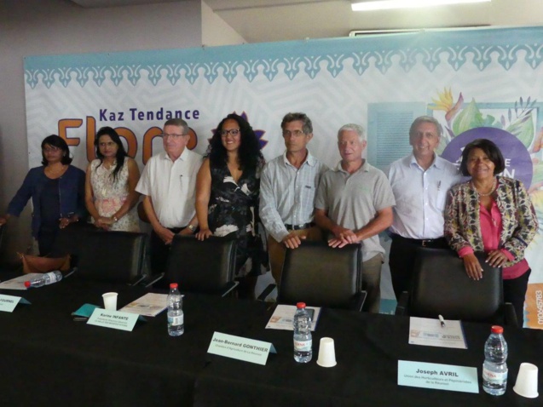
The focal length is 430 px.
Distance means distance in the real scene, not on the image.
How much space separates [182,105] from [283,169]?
1.18m

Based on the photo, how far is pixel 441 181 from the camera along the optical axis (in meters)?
2.57

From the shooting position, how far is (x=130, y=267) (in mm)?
2584

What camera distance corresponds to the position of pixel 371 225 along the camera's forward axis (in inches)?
97.9

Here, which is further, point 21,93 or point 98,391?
point 21,93

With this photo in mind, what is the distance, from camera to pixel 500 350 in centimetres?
137

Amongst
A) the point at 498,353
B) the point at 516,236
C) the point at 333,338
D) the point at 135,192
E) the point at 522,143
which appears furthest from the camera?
the point at 135,192

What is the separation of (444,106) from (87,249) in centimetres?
248

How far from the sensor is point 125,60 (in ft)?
11.6

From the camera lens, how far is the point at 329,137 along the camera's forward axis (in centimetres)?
308

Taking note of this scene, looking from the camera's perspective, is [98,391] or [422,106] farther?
[422,106]

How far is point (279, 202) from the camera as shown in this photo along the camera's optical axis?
8.98ft

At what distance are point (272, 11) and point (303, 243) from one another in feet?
9.66

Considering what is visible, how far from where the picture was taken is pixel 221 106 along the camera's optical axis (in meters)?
3.31

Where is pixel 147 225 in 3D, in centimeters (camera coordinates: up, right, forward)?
(-18, -104, 362)

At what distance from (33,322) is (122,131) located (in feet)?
6.91

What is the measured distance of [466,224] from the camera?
233 cm

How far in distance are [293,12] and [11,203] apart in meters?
3.23

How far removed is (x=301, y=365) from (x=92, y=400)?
750 mm

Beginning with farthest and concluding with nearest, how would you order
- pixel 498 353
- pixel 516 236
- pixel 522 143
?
pixel 522 143
pixel 516 236
pixel 498 353

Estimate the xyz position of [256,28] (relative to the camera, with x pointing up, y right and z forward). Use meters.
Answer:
(2.01, -0.18, 4.95)

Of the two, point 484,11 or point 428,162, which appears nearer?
point 428,162

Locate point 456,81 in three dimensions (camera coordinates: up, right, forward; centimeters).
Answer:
(80, 121, 283)
